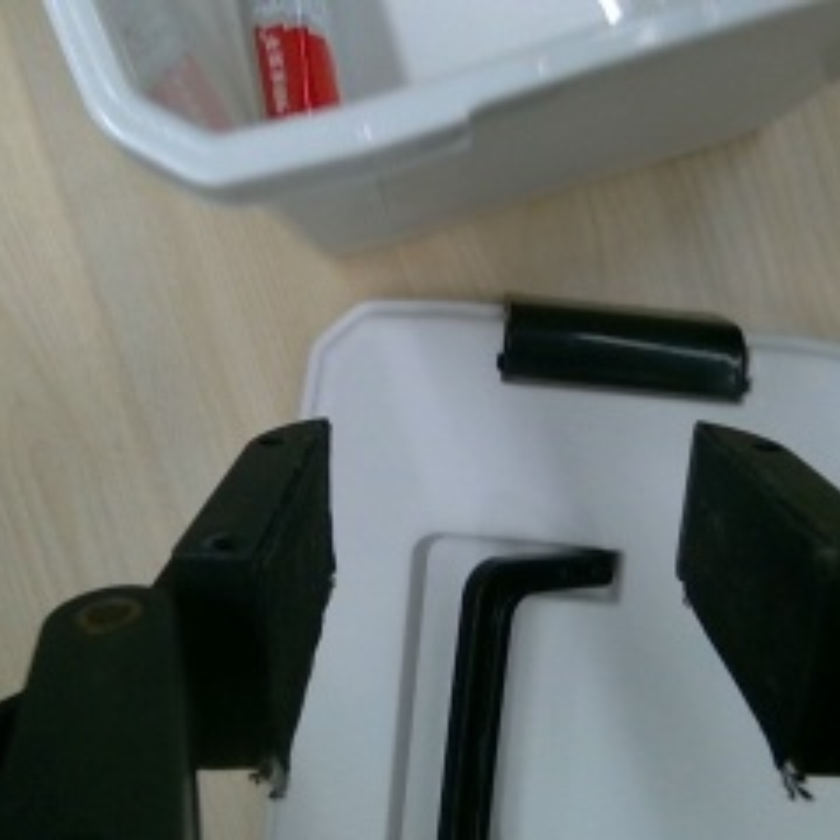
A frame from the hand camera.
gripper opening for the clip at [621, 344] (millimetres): 23
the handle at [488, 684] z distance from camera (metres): 0.205
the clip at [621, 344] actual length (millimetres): 70
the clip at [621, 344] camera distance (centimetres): 21.3
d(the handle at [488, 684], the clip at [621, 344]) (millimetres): 100
